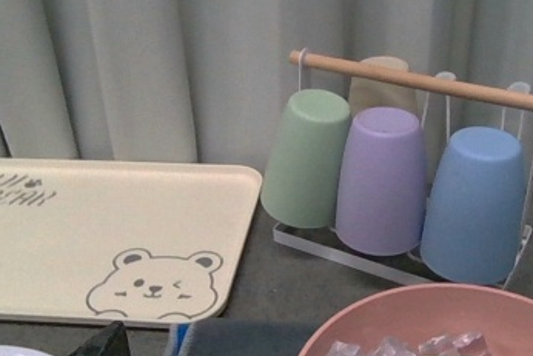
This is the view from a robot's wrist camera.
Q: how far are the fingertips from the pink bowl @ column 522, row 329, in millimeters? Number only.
322

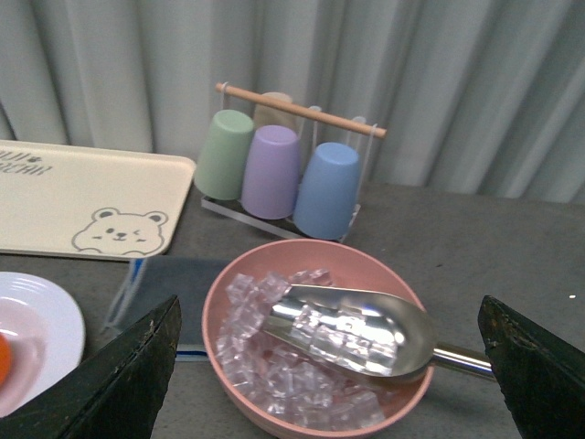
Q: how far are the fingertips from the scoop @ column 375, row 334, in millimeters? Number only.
234

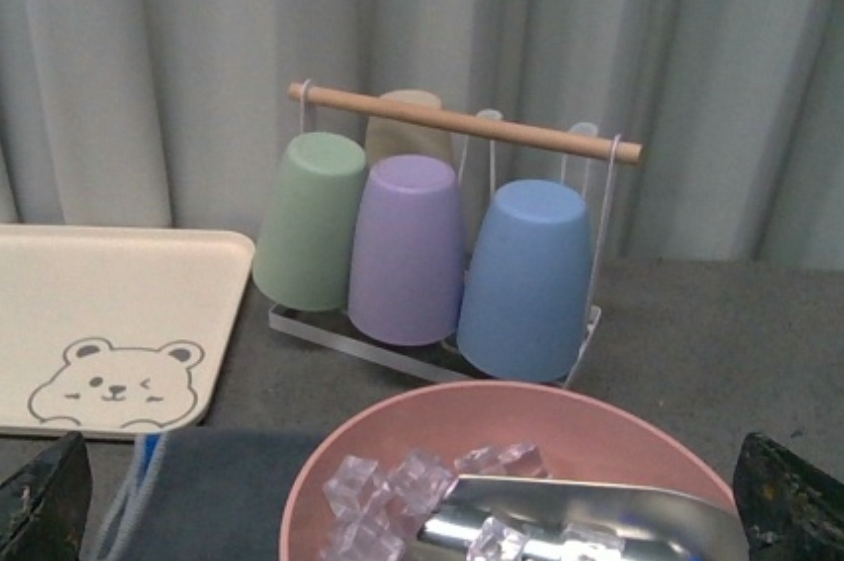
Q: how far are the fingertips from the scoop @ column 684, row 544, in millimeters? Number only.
267

